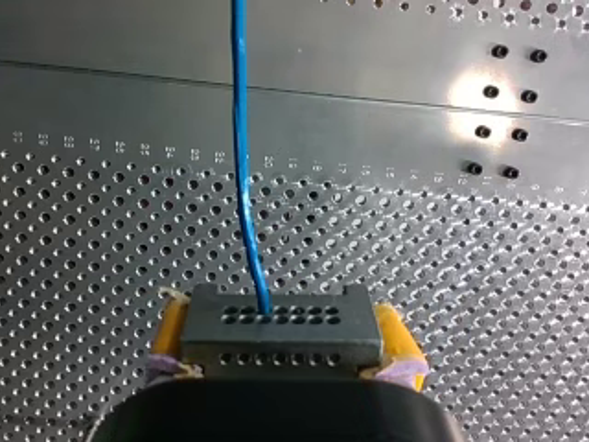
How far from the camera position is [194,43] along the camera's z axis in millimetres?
422

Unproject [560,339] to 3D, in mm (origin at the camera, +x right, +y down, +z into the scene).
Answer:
(239, 107, 507)

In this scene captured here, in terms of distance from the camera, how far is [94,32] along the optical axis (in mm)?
417

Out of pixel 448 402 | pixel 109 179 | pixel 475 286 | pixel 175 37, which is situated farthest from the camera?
pixel 448 402

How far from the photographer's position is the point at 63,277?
0.47 meters

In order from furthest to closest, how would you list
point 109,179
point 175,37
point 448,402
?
point 448,402
point 109,179
point 175,37

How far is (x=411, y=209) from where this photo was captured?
46.6 cm

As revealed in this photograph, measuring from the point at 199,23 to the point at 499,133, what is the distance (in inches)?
9.82

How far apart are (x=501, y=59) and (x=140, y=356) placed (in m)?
0.39

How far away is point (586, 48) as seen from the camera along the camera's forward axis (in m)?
0.44

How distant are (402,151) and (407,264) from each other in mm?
98

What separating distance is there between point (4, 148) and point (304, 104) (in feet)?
0.79

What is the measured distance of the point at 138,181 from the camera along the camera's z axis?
450mm

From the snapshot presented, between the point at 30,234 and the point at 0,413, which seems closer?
the point at 30,234

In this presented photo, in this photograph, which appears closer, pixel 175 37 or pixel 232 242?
pixel 175 37

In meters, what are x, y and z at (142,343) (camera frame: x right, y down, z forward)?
(-0.136, 0.110, 0.491)

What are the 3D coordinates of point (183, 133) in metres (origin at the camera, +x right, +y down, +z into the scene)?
(-0.089, -0.070, 0.441)

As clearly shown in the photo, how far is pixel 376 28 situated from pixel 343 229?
159 mm

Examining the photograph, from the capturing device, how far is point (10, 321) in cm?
47.9

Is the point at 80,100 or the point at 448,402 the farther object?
the point at 448,402

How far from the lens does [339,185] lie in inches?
18.02

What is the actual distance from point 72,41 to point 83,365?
0.28m

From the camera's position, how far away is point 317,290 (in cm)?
48.4
